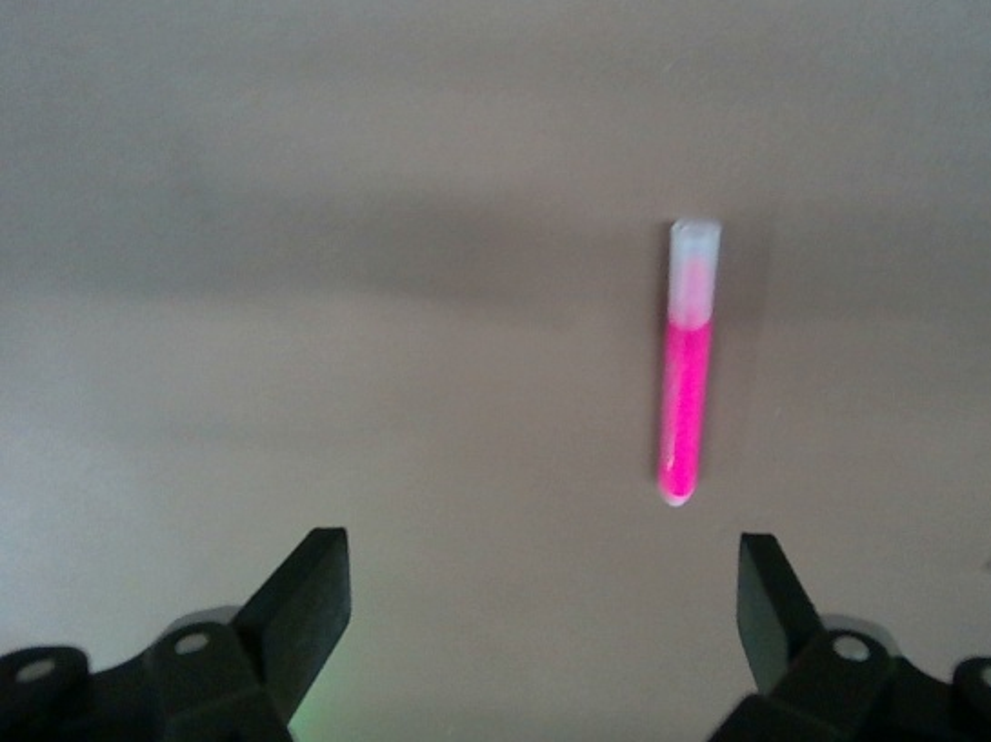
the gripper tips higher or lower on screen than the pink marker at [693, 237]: lower
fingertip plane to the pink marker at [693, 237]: 0.073 m
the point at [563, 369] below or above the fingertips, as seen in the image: above
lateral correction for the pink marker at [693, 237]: 0.045 m to the right
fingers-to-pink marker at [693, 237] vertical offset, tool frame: 0.081 m up
